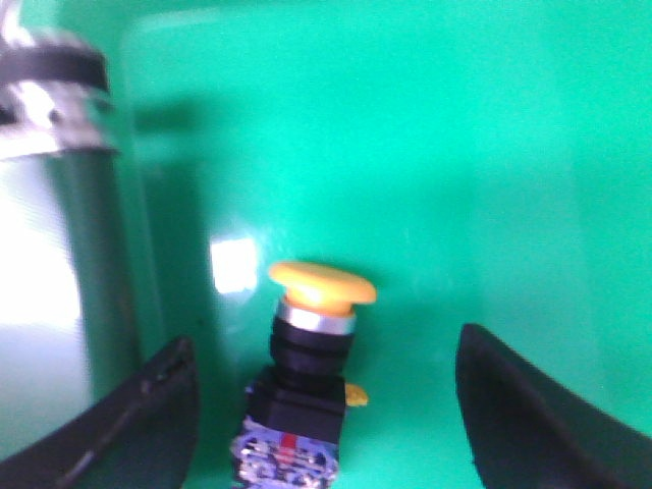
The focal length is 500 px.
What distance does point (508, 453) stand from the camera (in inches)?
3.52

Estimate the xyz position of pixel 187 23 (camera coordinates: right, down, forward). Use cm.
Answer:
(-5.2, -8.0, 19.4)

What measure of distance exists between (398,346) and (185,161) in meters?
0.11

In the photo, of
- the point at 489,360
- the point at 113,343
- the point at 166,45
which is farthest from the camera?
the point at 166,45

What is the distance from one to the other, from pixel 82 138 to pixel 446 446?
169 mm

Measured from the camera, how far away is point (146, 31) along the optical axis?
193 mm

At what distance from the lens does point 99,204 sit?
0.13 m

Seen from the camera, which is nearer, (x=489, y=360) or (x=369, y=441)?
(x=489, y=360)

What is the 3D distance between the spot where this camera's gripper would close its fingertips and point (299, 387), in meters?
0.06

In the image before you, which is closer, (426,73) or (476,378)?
(476,378)

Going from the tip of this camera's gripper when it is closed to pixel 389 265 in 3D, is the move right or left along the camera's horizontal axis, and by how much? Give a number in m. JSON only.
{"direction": "right", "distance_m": 0.023}

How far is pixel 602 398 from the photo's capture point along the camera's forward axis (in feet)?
0.66

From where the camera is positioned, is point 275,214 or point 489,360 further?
point 275,214

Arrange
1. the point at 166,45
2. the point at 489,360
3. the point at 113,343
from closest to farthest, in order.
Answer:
the point at 489,360
the point at 113,343
the point at 166,45

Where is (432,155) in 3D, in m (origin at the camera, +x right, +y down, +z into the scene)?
(0.043, -0.031, 0.199)

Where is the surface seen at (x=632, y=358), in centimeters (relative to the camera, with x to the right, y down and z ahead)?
(12.2, 5.0, 20.0)

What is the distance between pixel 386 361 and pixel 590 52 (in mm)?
146

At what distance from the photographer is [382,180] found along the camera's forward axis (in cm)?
19.8

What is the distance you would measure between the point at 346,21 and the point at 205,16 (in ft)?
0.18

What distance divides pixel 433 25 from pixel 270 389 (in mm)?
150

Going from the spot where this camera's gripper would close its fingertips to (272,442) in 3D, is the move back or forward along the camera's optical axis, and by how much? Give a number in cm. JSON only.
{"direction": "forward", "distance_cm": 4.9}

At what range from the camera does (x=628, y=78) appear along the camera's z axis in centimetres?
20.0

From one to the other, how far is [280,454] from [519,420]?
10.3cm

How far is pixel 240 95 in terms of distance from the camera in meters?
0.20

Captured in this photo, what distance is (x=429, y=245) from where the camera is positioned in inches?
7.83

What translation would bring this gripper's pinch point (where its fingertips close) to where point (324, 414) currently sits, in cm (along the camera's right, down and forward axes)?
(-0.2, 2.8, 5.0)

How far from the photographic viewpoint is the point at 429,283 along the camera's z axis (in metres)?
0.20
